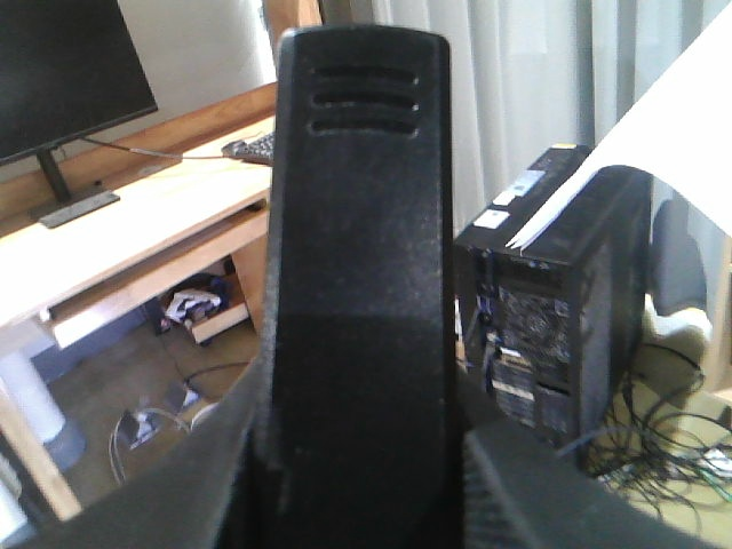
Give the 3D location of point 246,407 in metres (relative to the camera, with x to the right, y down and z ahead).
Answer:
(-0.017, 0.026, 0.094)

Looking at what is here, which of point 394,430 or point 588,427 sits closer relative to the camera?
point 394,430

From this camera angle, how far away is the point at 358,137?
93 millimetres

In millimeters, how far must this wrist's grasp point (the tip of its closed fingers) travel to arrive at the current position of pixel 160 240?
982

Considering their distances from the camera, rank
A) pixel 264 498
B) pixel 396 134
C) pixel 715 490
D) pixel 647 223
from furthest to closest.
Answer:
pixel 647 223, pixel 715 490, pixel 396 134, pixel 264 498

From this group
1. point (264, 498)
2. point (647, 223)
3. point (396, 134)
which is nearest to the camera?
point (264, 498)

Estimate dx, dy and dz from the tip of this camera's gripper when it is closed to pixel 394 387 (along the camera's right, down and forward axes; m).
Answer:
(0.006, -0.009, -0.034)

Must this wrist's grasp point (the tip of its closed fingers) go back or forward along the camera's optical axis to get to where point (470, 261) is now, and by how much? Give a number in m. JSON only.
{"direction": "forward", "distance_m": 1.047}

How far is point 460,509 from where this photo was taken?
0.070 meters

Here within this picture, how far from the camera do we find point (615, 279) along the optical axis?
1293 mm

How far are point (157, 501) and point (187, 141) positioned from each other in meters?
1.678

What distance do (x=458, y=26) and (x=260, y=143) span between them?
75.3cm

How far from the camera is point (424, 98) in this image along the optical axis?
0.096 meters

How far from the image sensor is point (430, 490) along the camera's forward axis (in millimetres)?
75

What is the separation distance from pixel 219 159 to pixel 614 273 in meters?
0.985

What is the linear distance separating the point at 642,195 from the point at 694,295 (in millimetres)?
552

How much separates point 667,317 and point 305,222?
6.074 feet

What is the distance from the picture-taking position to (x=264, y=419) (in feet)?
0.281

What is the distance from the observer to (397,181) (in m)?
0.092

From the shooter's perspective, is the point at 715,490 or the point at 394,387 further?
the point at 715,490

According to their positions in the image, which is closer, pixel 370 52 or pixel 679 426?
pixel 370 52

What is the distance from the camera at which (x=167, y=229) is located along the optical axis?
1.083 m

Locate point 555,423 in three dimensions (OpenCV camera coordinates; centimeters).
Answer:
(44.4, 37.9, 124.7)

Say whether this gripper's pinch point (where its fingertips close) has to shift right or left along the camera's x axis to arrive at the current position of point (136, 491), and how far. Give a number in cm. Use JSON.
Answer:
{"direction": "left", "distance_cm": 3.3}

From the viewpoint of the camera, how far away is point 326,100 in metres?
0.095

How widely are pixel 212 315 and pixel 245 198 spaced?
705 millimetres

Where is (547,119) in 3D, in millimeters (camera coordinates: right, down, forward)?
(557, -375, 1626)
